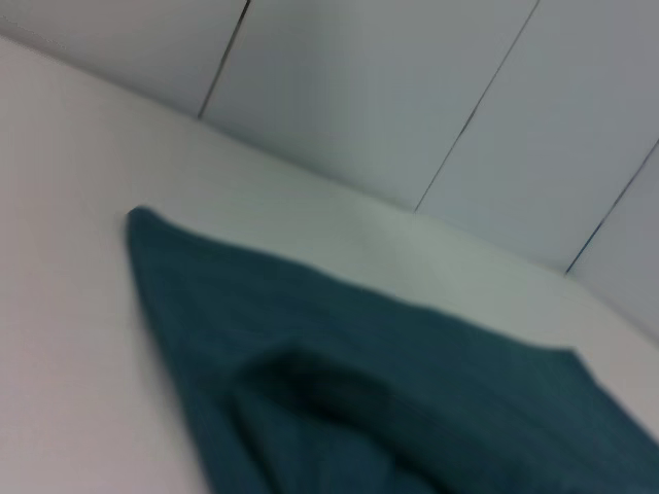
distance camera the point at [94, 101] 767 mm
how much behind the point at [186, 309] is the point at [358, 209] 510 mm
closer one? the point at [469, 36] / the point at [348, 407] the point at [348, 407]
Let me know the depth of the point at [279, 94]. 936 mm
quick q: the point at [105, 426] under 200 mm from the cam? no
